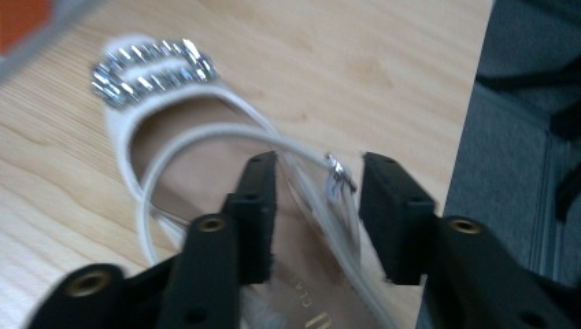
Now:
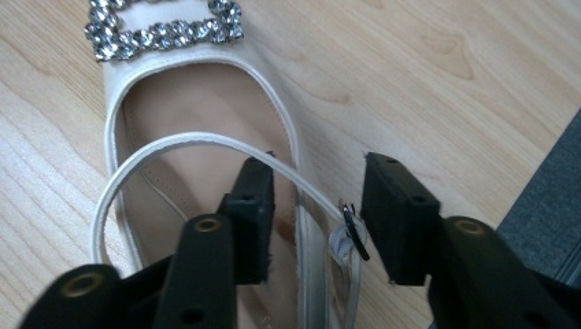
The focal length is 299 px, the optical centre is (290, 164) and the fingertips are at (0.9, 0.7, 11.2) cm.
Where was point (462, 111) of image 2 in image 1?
[393, 109]
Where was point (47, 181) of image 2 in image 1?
[55, 237]
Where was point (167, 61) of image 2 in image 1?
[166, 99]
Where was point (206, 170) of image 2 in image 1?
[206, 186]
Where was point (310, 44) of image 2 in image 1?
[264, 83]
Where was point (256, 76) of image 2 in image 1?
[237, 102]
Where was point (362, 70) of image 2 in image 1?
[310, 94]
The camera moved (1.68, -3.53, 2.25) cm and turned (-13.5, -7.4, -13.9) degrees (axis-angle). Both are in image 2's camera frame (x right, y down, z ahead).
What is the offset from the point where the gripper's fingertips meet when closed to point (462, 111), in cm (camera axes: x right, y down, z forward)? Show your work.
Match in image 1: (393, 109)
Lens distortion: small
Without the rotation = (393, 109) rotated by (13.5, 7.4, 13.9) degrees = (468, 62)
Parallax in y = 62 - 111 = -49 px
Pixels from centre = 62 - 164 = -102 px
Depth = (focal length * move down - pixels from centre * move ahead) / parallax = (299 * (-3.53) - (-102) * 2.25) / (-49) = (-1055.47 - (-229.5)) / (-49) = -825.97 / (-49) = 16.9 cm
Right of the camera = (x - centre x) * depth / focal length = (462 - 290) * 16.9 / 299 = 9.7 cm
Down from the camera = (y - centre y) * depth / focal length = (111 - 164) * 16.9 / 299 = -3.0 cm
Offset = (right, down, depth) - fingertips = (9.7, -3.0, 16.9) - (0.9, 0.7, 11.2) = (8.8, -3.7, 5.7) cm
Would closing now pinch that exact spot? no
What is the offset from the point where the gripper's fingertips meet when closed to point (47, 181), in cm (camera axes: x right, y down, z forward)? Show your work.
Match in image 1: (55, 237)
Lens distortion: small
Without the rotation = (55, 237) rotated by (13.5, 7.4, 13.9) degrees = (112, 114)
Parallax in y = 114 - 181 = -67 px
Pixels from centre = 114 - 164 = -50 px
Depth = (focal length * move down - pixels from centre * move ahead) / parallax = (299 * (-3.53) - (-50) * 2.25) / (-67) = (-1055.47 - (-112.5)) / (-67) = -942.97 / (-67) = 14.1 cm
Right of the camera = (x - centre x) * depth / focal length = (47 - 290) * 14.1 / 299 = -11.5 cm
Down from the camera = (y - centre y) * depth / focal length = (181 - 164) * 14.1 / 299 = 0.8 cm
Offset = (right, down, depth) - fingertips = (-11.5, 0.8, 14.1) - (0.9, 0.7, 11.2) = (-12.4, 0.1, 2.9) cm
Would closing now pinch that exact spot? no
